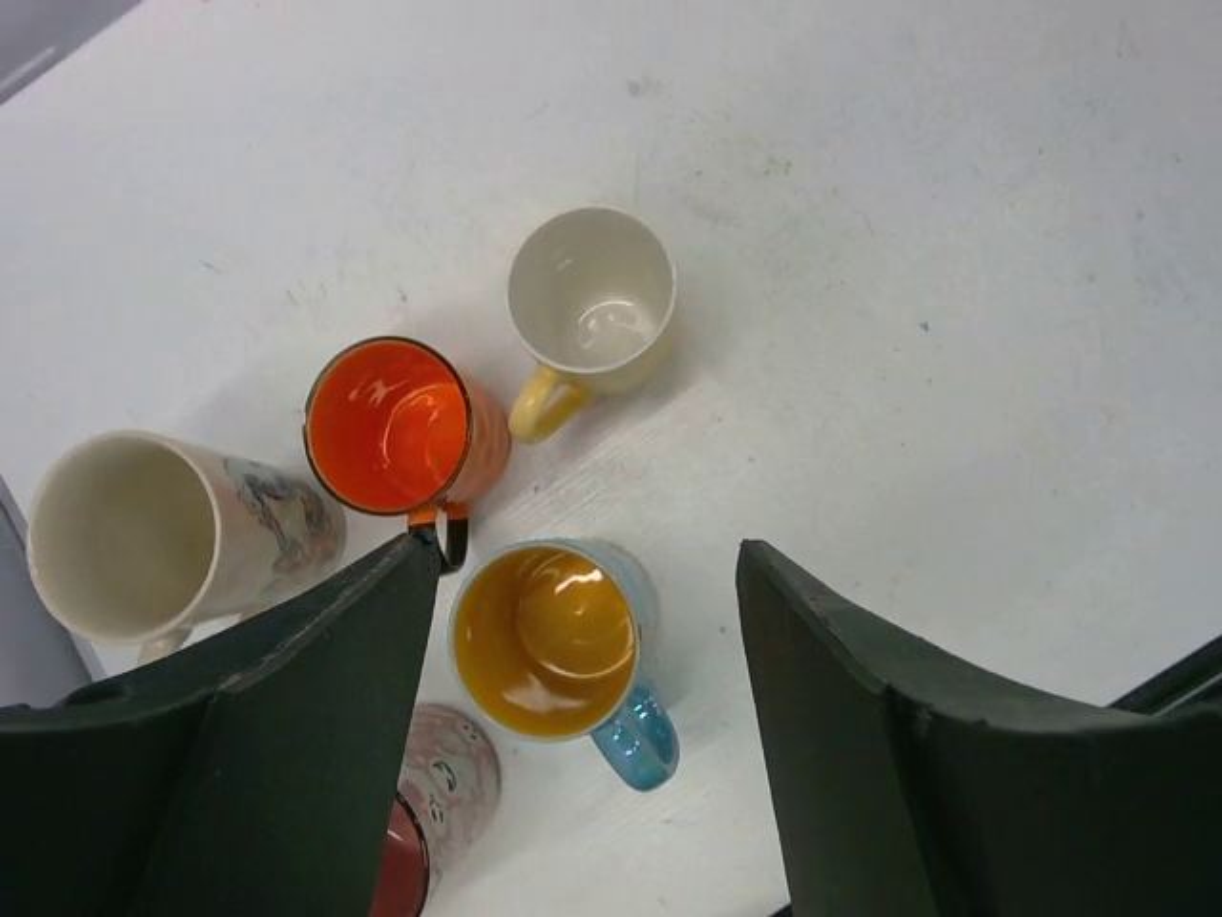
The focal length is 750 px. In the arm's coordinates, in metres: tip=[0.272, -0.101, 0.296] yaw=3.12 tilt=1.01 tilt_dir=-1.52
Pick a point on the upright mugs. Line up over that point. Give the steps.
Upright mugs: pixel (554, 640)
Spot straight below the gripper: (662, 556)
Error right in the picture ≈ -0.061 m
Error up in the picture ≈ -0.048 m
Picture right, in the arm's axes = (cos(yaw), sin(yaw)) = (cos(3.12), sin(3.12)) = (-1.000, 0.022)
Picture up, in the arm's axes = (-sin(yaw), cos(yaw)) = (-0.022, -1.000)
Move = error right · picture right + error up · picture up = -0.061 · (-1.000, 0.022) + (-0.048) · (-0.022, -1.000) = (0.062, 0.047) m
New position = tip + move = (0.272, -0.101) + (0.062, 0.047) = (0.334, -0.054) m
Distance to move = √(0.062² + 0.047²) = 0.078 m
Lined up to begin with (within 0.02 m)? 0.078 ≥ 0.02, so no
